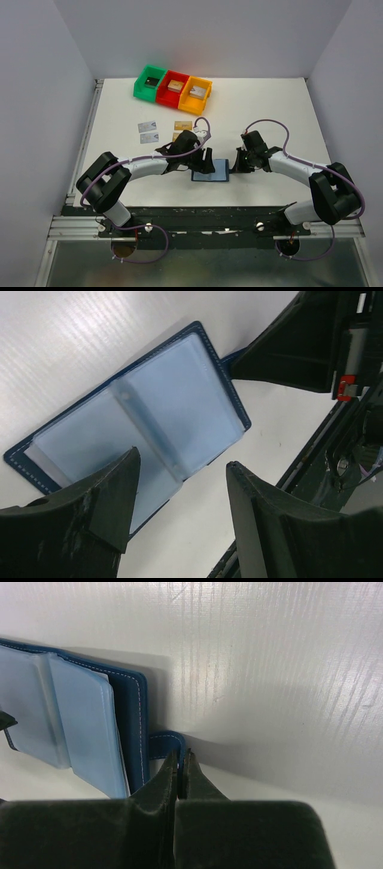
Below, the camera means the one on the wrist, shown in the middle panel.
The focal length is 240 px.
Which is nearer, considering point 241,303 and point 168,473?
point 168,473

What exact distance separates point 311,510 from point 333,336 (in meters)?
0.120

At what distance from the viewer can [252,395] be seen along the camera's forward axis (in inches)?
9.23

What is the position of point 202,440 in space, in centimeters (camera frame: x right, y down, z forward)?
(0.8, 0.3, 18.8)

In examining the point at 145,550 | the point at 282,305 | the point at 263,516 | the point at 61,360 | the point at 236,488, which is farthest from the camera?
the point at 282,305

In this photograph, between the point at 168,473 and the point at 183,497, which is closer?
the point at 168,473

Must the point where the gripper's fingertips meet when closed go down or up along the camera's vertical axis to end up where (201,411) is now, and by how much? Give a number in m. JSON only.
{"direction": "up", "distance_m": 0.039}

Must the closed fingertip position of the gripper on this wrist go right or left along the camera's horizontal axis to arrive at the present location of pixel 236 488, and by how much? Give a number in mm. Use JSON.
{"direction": "right", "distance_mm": 29}

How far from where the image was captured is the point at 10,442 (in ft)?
0.447

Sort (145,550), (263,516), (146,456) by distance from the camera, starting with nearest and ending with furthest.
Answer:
1. (263,516)
2. (146,456)
3. (145,550)

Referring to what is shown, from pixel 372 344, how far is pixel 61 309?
0.182 meters

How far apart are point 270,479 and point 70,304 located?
0.244 meters

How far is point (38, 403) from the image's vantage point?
14.1 cm

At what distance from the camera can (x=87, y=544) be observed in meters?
0.078

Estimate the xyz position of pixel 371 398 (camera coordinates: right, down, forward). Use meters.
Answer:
(0.281, -0.062, 0.365)

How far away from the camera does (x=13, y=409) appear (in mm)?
135

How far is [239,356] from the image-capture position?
0.196 metres

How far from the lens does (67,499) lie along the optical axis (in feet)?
0.282

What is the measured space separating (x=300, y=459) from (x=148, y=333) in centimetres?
23.6

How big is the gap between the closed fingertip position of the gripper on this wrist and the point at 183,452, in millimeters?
36

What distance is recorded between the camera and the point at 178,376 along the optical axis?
171 mm

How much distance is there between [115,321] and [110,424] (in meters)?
0.071

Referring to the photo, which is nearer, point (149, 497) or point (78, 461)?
point (78, 461)

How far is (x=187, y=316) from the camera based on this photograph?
0.186 m

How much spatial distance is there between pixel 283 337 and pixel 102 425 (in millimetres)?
140

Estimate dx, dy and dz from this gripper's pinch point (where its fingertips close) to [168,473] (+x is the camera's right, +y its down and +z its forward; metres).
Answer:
(-0.012, 0.009, 0.030)

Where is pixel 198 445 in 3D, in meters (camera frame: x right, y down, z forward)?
(0.004, 0.007, 0.188)
